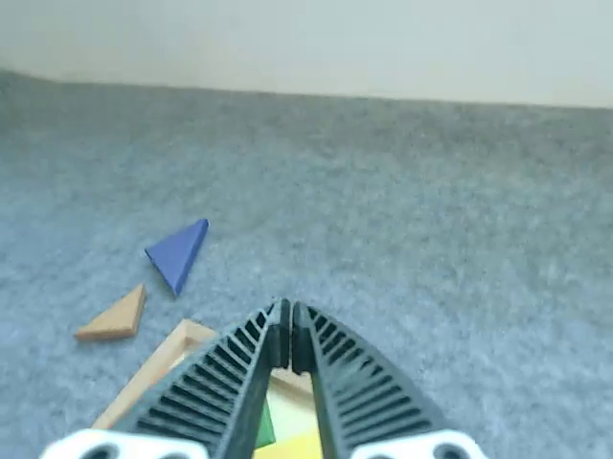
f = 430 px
sensor-to-spot at [15, 163] distance: 0.425m
distance the spot at [61, 295] to the spot at [15, 163]: 0.218m
the spot at [88, 276] observed depth: 0.297m
the spot at [379, 252] range from camera: 0.288m
farther of the spot at [61, 295] and the spot at [233, 44]: The spot at [233, 44]
